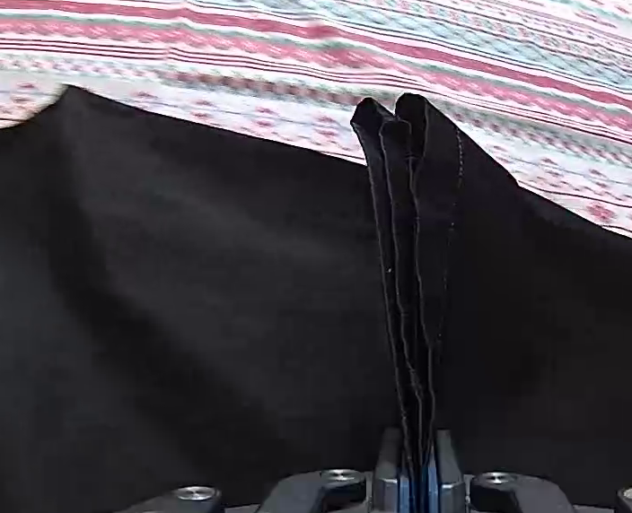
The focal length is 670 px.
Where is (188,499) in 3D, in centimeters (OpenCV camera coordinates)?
(-2.0, 3.5, 9.3)

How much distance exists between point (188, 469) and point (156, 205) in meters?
0.101

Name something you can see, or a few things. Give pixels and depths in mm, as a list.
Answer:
- black pants (78, 307): 209 mm

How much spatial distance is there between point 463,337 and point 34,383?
0.433ft

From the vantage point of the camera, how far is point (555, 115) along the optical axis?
1.154 feet

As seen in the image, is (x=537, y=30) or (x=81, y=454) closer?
(x=81, y=454)

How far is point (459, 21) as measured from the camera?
412 mm

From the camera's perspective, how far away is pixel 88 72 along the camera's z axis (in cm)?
30.0

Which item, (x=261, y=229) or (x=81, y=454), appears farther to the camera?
(x=261, y=229)

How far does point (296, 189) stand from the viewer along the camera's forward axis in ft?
0.826

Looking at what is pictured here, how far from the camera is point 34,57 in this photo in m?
0.301

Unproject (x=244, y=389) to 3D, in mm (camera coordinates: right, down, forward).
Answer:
(-22, 40, 199)

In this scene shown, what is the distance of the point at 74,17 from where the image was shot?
334mm

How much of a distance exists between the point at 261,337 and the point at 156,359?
35 millimetres

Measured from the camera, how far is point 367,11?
0.392m

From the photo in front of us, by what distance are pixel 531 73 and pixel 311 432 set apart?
284mm

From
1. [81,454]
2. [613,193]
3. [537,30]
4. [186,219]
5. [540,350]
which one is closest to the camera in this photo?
[81,454]

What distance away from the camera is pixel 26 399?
0.180 meters
